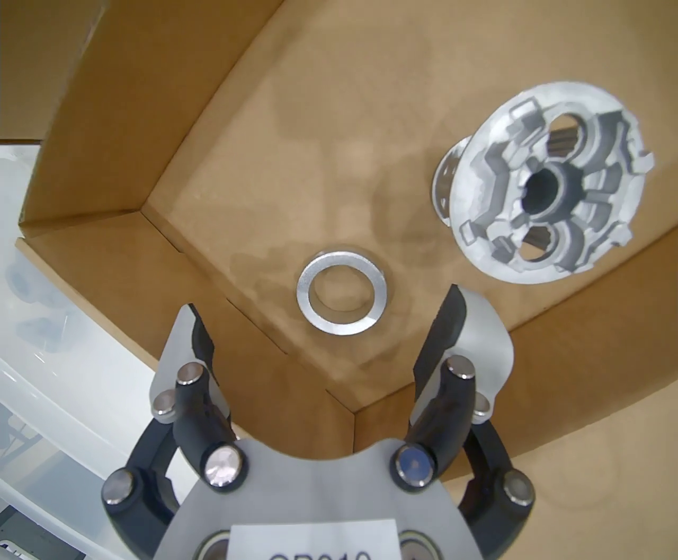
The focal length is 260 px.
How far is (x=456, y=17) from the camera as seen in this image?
10.1cm

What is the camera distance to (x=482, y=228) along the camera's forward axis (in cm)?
7.9

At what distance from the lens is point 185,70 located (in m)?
0.100

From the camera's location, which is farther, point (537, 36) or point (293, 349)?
point (293, 349)

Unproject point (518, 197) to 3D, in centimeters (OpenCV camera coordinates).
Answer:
(5.4, -2.3, 7.3)

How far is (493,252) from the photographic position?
0.264 ft

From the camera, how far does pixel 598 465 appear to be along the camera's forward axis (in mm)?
96

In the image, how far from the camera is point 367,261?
14.4cm

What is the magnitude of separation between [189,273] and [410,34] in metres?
0.172

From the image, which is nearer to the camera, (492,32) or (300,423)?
(492,32)

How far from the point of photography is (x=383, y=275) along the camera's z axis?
148mm

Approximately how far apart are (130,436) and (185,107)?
12.99 inches

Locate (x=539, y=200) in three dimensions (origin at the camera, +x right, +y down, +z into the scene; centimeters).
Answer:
(6.2, -2.3, 7.4)

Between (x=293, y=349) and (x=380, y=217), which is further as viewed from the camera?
(x=293, y=349)

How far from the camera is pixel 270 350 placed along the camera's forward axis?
172 millimetres

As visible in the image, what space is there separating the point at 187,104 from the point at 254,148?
0.035m

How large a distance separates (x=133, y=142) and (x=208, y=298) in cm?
9.0
